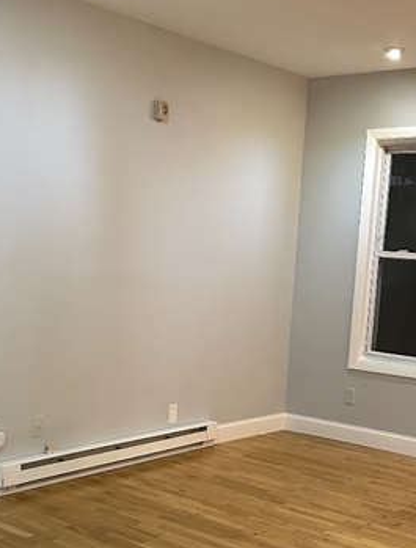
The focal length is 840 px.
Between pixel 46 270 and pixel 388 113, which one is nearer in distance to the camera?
pixel 46 270

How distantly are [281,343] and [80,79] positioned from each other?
263 cm

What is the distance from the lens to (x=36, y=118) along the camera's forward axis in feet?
15.2

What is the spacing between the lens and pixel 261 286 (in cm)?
626

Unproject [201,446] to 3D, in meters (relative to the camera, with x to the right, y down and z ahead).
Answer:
(-0.04, 1.21, 5.79)

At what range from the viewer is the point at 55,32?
4691mm

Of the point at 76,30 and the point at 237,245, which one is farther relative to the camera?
the point at 237,245

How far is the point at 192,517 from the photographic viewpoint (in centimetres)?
430

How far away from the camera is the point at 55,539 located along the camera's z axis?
3869mm

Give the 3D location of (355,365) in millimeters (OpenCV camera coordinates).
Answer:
(1097, 679, 6177)

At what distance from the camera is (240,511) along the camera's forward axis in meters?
4.45

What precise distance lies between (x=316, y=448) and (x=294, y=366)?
2.57 ft

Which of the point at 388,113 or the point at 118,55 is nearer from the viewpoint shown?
the point at 118,55

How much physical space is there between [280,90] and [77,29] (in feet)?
6.23

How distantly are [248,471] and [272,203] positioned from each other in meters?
2.08

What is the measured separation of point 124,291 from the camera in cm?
519

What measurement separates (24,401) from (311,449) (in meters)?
2.27

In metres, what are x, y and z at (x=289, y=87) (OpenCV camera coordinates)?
(0.60, -1.35, 6.34)

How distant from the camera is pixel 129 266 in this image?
5209 mm

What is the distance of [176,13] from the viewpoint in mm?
4934

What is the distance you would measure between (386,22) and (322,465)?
274cm
